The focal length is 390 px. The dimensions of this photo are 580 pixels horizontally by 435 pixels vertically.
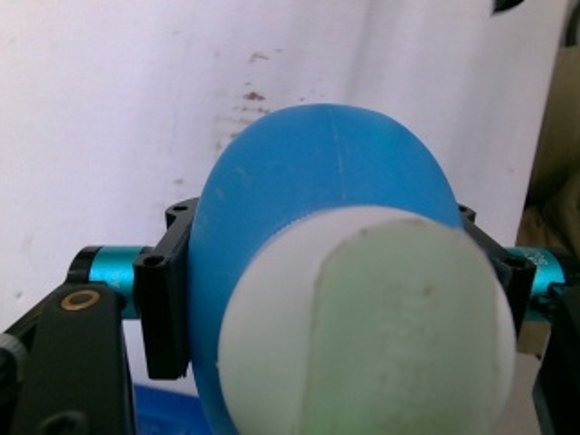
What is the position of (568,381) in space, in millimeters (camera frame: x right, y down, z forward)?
(48, 29, 69)

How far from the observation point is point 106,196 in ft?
1.09

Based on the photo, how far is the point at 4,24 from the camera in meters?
0.33

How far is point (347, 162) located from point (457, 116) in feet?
0.95

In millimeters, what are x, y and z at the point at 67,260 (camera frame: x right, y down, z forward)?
(-192, 37, 334)

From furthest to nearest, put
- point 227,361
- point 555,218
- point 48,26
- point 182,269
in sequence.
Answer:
point 555,218, point 48,26, point 182,269, point 227,361

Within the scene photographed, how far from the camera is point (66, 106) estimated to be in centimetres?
32.9

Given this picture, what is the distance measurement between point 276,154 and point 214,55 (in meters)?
0.28

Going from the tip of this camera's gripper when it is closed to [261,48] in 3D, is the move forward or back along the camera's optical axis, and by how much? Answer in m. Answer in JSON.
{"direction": "forward", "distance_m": 0.215}

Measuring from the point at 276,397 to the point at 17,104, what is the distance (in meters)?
0.38

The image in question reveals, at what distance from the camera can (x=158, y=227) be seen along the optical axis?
1.090 ft

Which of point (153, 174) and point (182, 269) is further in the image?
point (153, 174)

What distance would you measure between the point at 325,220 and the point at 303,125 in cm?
3.4

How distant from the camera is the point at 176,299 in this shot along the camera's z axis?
8.3cm

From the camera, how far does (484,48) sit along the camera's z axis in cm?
32.7

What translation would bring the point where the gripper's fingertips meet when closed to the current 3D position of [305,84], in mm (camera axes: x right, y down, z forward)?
(5, -113, 216)

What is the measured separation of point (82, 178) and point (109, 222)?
4.4 centimetres

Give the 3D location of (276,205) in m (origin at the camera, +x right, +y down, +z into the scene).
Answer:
(-0.003, -0.002, 0.076)

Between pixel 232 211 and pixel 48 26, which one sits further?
pixel 48 26

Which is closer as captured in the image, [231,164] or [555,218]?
[231,164]

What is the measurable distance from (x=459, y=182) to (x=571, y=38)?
0.78 m

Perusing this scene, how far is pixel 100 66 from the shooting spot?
0.33 meters

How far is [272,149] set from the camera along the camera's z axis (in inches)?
3.39

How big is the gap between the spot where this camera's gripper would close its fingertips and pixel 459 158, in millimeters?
262

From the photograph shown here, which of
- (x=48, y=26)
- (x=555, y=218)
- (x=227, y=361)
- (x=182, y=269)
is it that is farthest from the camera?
(x=555, y=218)

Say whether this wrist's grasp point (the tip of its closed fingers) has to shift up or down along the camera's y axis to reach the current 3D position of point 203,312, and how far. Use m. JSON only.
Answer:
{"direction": "down", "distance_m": 0.018}

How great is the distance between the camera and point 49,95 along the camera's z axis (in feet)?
1.08
